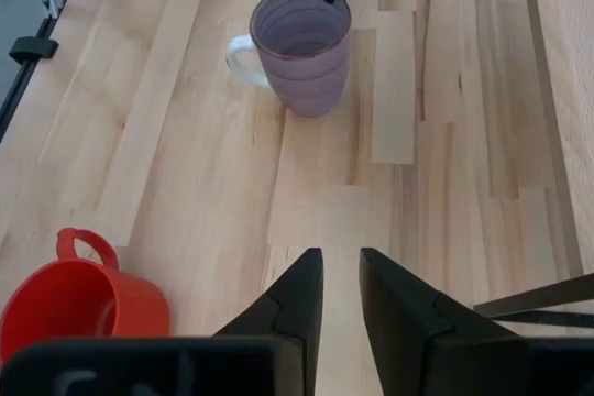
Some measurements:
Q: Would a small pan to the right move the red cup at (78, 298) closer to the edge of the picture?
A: yes
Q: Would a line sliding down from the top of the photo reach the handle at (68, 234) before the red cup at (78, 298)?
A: yes
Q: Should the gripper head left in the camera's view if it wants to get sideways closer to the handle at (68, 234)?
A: yes
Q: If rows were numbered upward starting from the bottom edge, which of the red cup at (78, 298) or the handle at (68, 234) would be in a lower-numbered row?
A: the red cup
